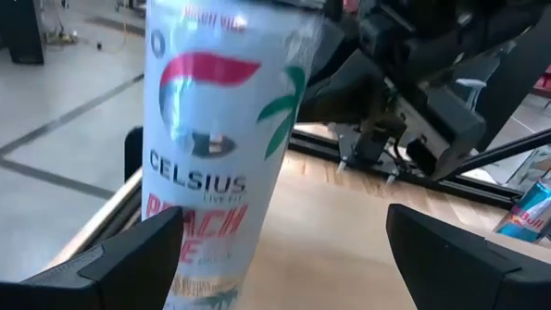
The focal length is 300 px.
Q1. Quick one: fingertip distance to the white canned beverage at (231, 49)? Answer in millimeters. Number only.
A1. 63

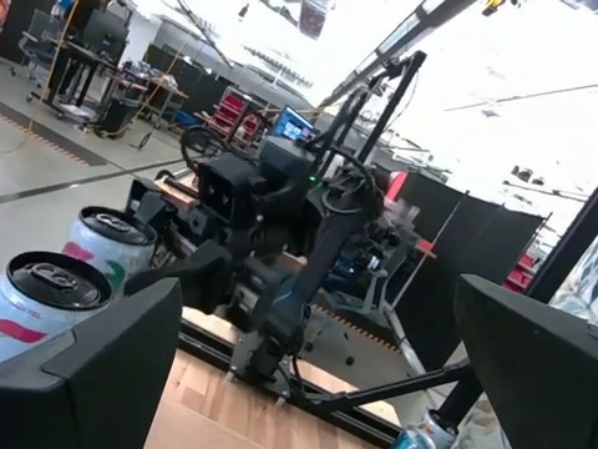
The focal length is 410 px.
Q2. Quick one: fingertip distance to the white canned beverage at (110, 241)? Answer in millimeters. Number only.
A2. 200

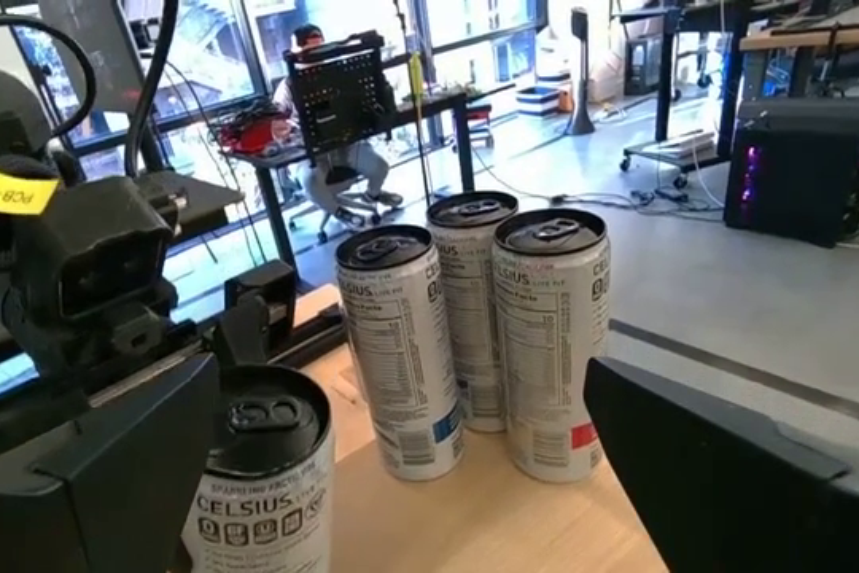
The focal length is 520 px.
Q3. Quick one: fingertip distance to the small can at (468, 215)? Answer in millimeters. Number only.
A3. 211

